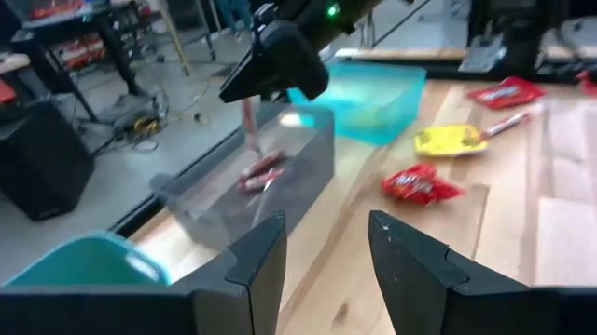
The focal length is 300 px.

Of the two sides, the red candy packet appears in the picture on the right.
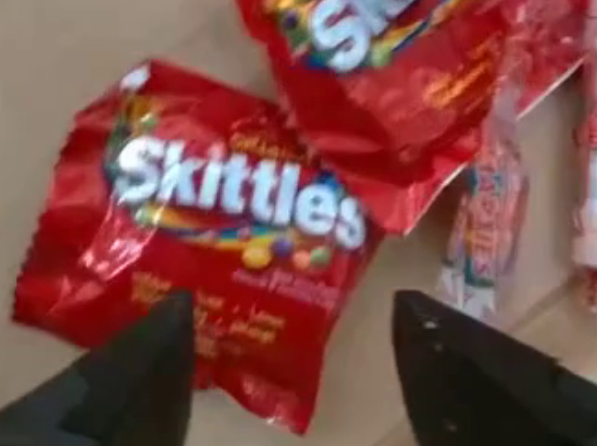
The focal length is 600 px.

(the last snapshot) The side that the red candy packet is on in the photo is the left.
